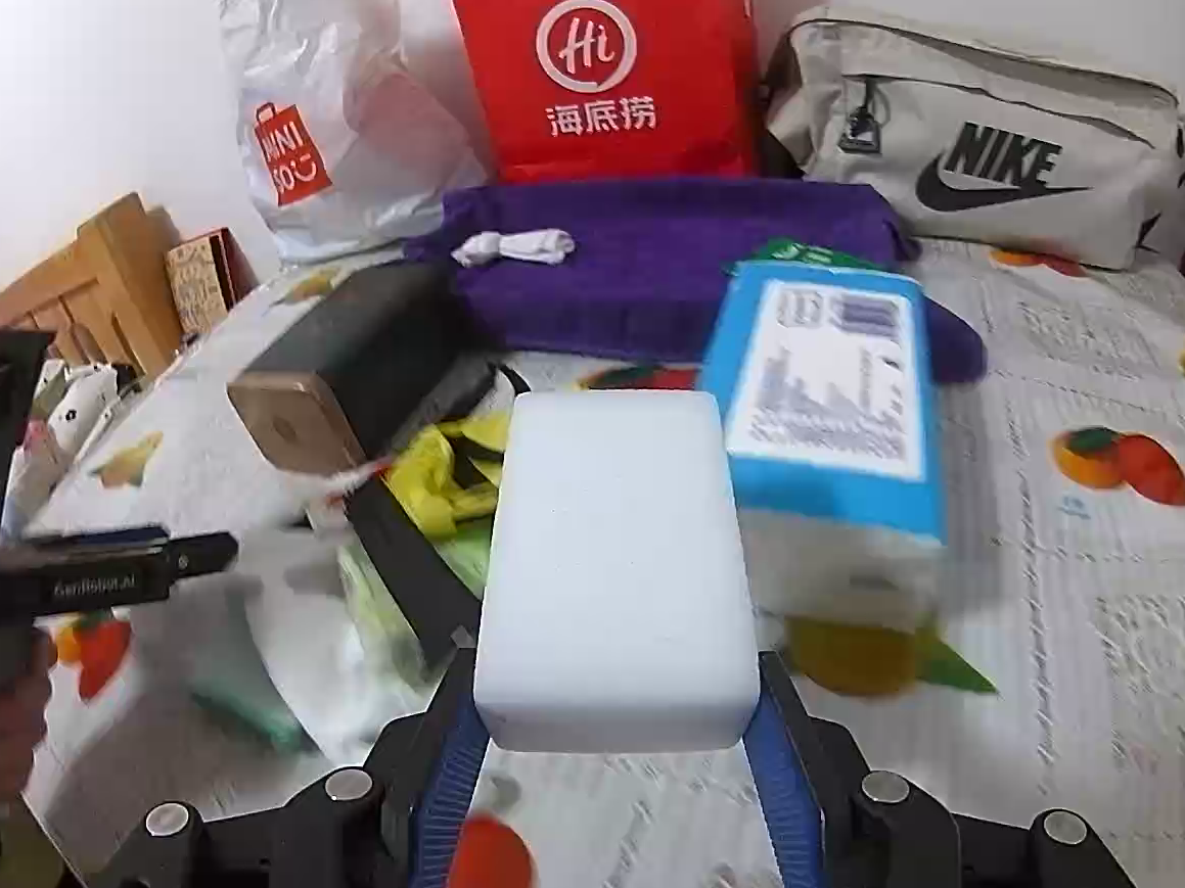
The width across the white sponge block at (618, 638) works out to 4.8 cm.
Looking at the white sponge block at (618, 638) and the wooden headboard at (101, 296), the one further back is the wooden headboard.
